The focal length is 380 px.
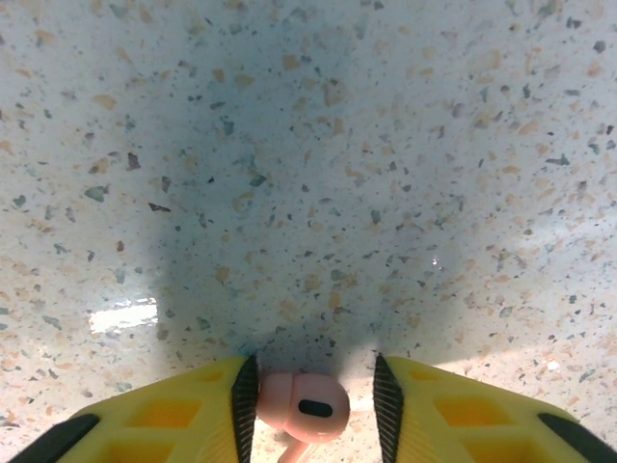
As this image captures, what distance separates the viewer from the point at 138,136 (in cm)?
7.1

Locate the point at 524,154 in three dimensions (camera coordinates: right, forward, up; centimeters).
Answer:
(4.6, 8.0, 1.7)

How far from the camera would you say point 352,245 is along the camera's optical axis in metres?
0.084

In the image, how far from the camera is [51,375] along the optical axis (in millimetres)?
88

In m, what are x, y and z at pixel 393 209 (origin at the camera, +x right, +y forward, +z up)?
(0.018, 0.082, 0.006)

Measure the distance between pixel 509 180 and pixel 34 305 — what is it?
0.107 metres

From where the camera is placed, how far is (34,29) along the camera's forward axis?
63 millimetres

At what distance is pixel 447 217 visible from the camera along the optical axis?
0.084m

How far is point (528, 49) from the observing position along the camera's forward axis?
7.3cm

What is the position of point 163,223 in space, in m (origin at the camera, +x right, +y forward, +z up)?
(-0.030, 0.078, 0.002)

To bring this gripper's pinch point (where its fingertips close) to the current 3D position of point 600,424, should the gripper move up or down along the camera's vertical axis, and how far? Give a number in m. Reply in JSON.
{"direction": "down", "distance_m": 0.023}

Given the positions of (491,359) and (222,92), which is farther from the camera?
(491,359)

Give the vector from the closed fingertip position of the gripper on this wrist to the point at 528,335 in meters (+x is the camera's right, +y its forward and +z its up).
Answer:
(0.056, 0.005, 0.008)

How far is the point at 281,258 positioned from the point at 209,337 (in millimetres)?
26

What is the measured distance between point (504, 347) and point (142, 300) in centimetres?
9.1

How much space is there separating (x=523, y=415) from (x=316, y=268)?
0.046m

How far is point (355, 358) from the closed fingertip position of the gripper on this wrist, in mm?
11

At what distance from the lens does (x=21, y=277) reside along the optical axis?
0.079 m

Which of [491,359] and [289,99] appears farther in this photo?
[491,359]

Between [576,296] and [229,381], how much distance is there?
0.286 feet

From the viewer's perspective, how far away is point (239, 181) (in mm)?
76

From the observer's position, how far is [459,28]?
2.76 inches

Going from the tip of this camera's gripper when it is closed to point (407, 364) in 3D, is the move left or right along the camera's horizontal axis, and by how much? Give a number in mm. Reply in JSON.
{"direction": "right", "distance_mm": 20}
